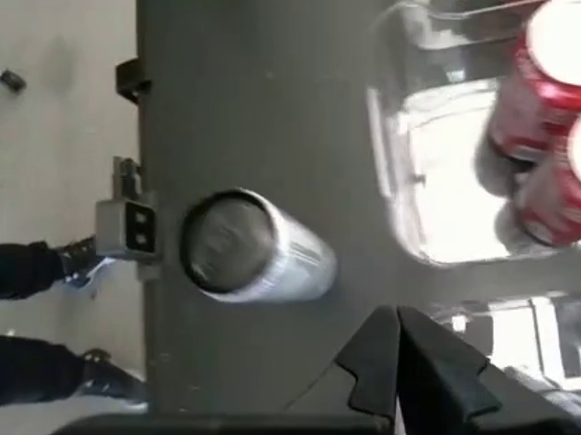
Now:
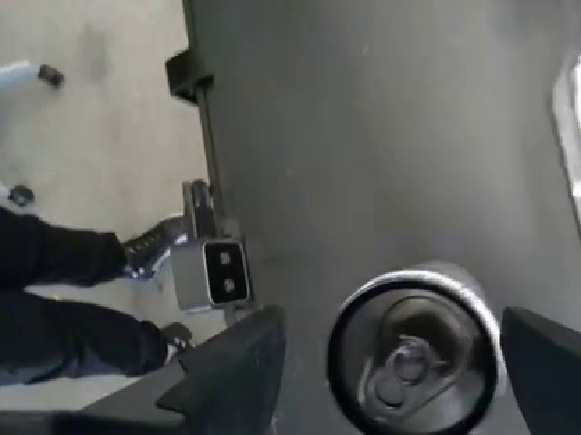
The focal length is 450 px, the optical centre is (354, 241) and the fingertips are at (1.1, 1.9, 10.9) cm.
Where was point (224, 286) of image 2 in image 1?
[137, 238]
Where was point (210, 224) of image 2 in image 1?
[132, 189]
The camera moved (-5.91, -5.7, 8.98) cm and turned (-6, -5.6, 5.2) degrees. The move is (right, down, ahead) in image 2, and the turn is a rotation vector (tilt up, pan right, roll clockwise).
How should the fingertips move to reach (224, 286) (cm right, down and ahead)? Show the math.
Match in image 1: (137, 238)
Lens distortion: small
With the camera's turn undone = (137, 238) rotated by (6, 5.6, -5.2) degrees = (187, 209)
Parallax in y = 209 - 286 = -77 px
Pixels from centre = 209 - 241 = -32 px
Depth = (focal length * move down - pixels from centre * move ahead) / parallax = (450 * (-5.7) - (-32) * 8.98) / (-77) = (-2565 - (-287.36)) / (-77) = -2277.64 / (-77) = 29.6 cm
Right of the camera = (x - centre x) * depth / focal length = (224 - 354) * 29.6 / 450 = -8.6 cm
Down from the camera = (y - centre y) * depth / focal length = (286 - 241) * 29.6 / 450 = 3.0 cm
Offset = (right, down, depth) - fingertips = (-8.6, 3.0, 29.6) - (1.1, 1.9, 10.9) = (-9.7, 1.1, 18.7) cm
Is that point where the fingertips would close? no
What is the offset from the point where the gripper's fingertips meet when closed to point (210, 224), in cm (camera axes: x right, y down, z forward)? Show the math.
Match in image 1: (132, 189)
Lens distortion: small
With the camera's turn undone = (132, 189) rotated by (6, 5.6, -5.2) degrees = (176, 162)
Parallax in y = 162 - 224 = -62 px
Pixels from centre = 162 - 241 = -79 px
Depth = (focal length * move down - pixels from centre * move ahead) / parallax = (450 * (-5.7) - (-79) * 8.98) / (-62) = (-2565 - (-709.42)) / (-62) = -1855.58 / (-62) = 29.9 cm
Right of the camera = (x - centre x) * depth / focal length = (210 - 354) * 29.9 / 450 = -9.6 cm
Down from the camera = (y - centre y) * depth / focal length = (224 - 241) * 29.9 / 450 = -1.1 cm
Offset = (right, down, depth) - fingertips = (-9.6, -1.1, 29.9) - (1.1, 1.9, 10.9) = (-10.7, -3.0, 19.0) cm
Is that point where the fingertips would close? no
